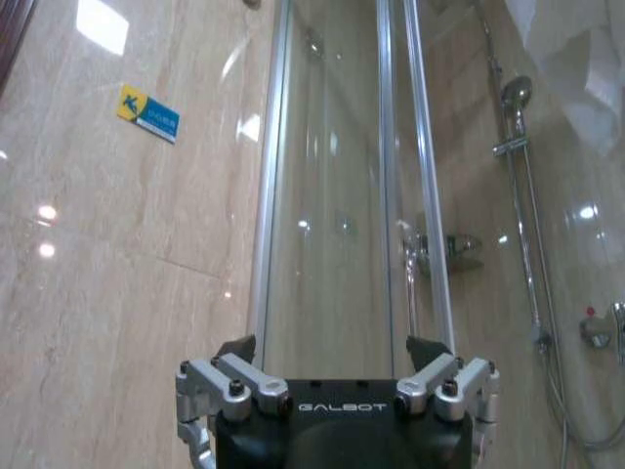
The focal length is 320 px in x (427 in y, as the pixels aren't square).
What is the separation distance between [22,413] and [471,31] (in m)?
1.736

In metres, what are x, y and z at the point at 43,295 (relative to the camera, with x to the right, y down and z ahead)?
(-0.453, 0.071, 0.525)

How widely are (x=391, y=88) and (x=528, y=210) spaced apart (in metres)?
0.805

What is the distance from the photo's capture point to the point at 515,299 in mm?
1090

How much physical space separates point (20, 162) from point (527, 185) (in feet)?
4.553

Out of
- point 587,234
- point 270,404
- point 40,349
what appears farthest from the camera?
point 587,234

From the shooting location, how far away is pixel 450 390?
0.416 feet

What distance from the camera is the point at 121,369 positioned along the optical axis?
572mm

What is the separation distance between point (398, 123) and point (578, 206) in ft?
2.689

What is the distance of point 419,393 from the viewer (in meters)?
0.124

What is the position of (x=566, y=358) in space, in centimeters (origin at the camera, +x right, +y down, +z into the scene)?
(76.2, 27.0, 95.3)

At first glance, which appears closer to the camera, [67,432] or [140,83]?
[67,432]

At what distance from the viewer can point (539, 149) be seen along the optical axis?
43.84 inches

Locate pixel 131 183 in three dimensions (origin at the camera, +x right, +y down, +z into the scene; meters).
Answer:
(-0.380, -0.087, 0.652)

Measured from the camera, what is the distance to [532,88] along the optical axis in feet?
3.813

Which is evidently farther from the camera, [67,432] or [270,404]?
[67,432]

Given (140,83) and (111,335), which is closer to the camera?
(111,335)

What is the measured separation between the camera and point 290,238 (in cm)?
83.1

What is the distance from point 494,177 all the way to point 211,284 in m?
1.087

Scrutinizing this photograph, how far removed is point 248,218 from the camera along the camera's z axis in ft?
2.690

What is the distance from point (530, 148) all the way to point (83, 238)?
1.343 meters

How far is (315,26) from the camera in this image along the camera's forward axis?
107.5cm

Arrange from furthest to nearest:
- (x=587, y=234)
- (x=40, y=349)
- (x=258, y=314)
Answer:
(x=587, y=234)
(x=258, y=314)
(x=40, y=349)
